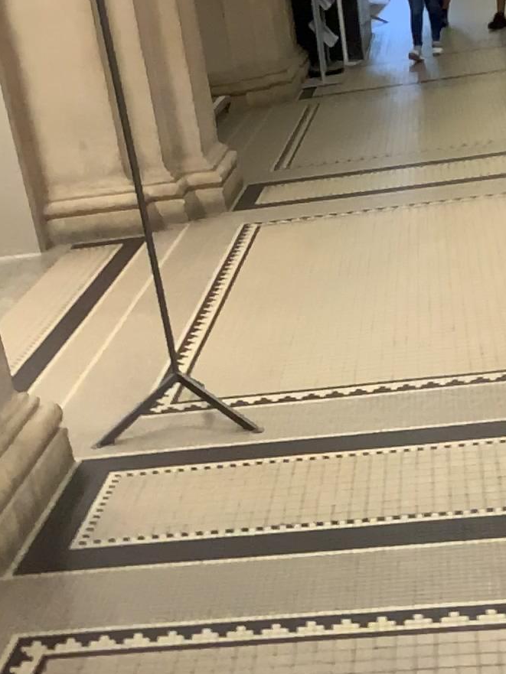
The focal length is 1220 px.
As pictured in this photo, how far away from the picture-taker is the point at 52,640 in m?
2.77

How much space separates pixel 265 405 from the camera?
3930mm

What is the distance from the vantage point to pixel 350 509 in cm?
314

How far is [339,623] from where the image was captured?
2649 millimetres

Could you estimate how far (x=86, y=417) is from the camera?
161 inches

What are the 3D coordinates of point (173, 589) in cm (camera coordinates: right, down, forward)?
(-19, 61, 292)

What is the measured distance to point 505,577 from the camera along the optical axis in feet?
8.71

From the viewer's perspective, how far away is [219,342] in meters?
4.56

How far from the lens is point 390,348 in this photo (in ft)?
13.9

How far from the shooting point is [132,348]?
15.5ft

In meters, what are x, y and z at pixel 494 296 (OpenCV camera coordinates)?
(0.90, -0.15, 4.52)
